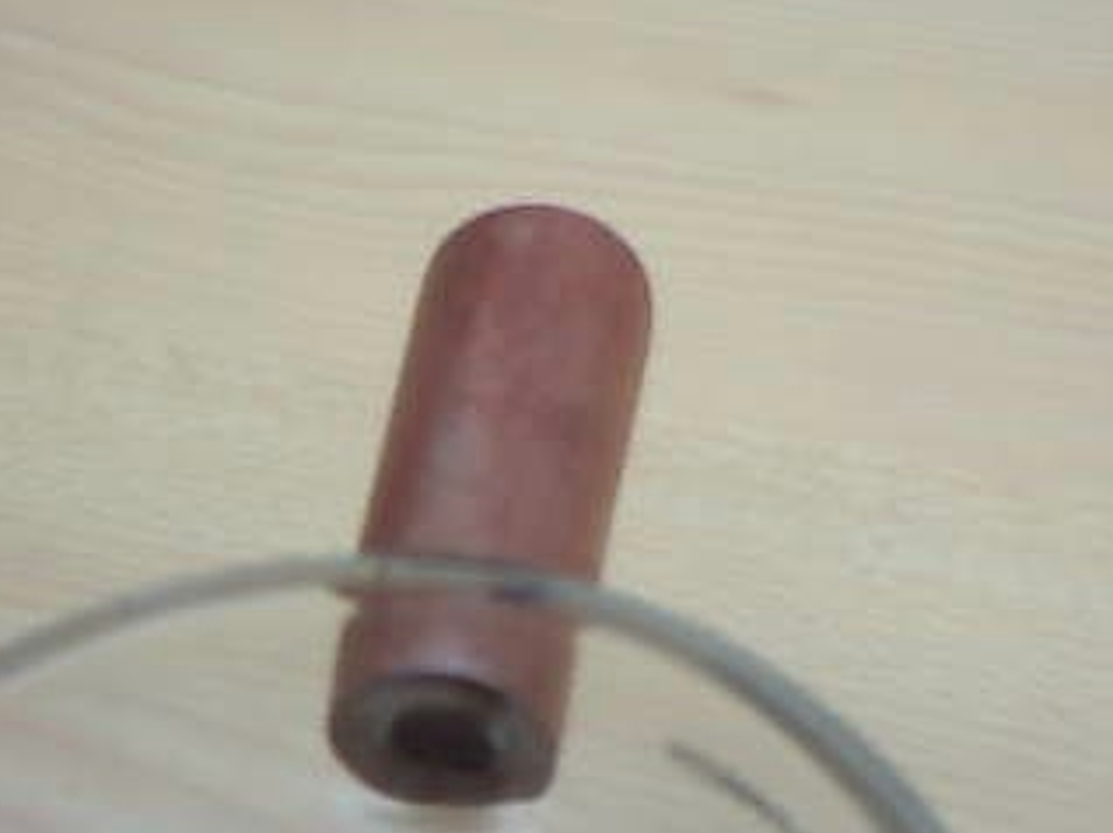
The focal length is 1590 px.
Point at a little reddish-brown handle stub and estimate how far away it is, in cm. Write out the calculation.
Location: (491, 509)
Edge pixels: (376, 482), (608, 534)
Apparent span = √((608 − 376)² + (534 − 482)²) = 238 px
Actual span ≈ 1.5 cm
Depth = focal length × actual span / apparent span = 1590 × 1.5 / 238 = 10.0 cm
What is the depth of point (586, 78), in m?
0.27
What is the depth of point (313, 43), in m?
0.27
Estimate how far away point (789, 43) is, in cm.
28.6
